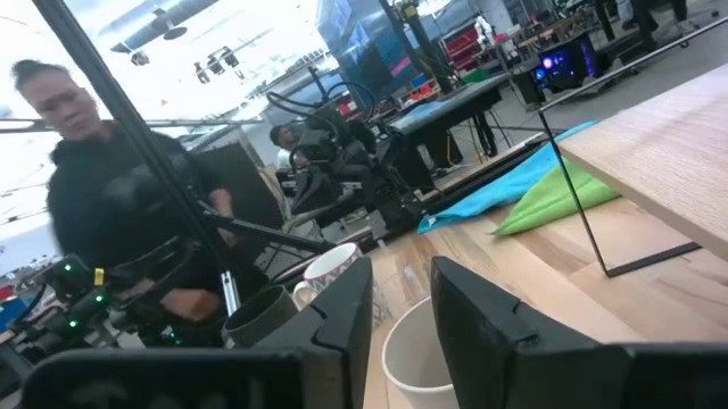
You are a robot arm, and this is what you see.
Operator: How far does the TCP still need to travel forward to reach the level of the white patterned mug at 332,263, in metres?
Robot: about 0.335 metres
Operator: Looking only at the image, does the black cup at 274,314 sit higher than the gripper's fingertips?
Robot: no
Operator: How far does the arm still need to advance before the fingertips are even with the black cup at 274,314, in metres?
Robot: about 0.236 metres
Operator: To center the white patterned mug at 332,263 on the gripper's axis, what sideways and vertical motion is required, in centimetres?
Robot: left by 5.4 centimetres, down by 18.5 centimetres
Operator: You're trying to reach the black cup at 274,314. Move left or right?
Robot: left
